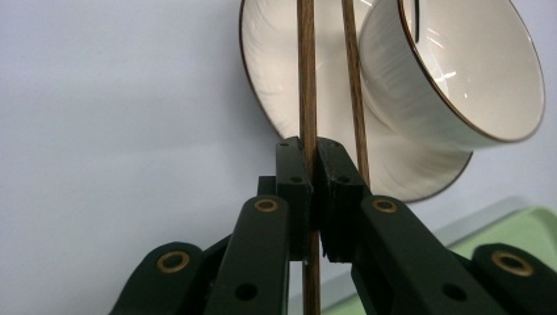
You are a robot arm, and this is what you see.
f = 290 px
### What is the distance between the camera and the bowl at 453,72?
About 7.6 in.

### How far is the spot at pixel 292,72 from me, looking through this camera?
About 7.1 in.

### Which object lies further away from the lens, the spot at pixel 100,85 or the plate at 276,72?
The plate at 276,72.

### Next, the distance between the bowl at 453,72 and the spot at pixel 524,124.
About 2.2 in.

### How far away from the viewer does the spot at pixel 321,156 sit?
About 3.7 in.

### Given 4.3 in, is the spot at pixel 164,58 nearer the camera than that?
No.

### Ranking the spot at pixel 469,29 and the spot at pixel 524,124 by distance from the camera, which comes out farther?
The spot at pixel 469,29.

### distance from camera to the spot at pixel 210,238?
About 5.8 in.

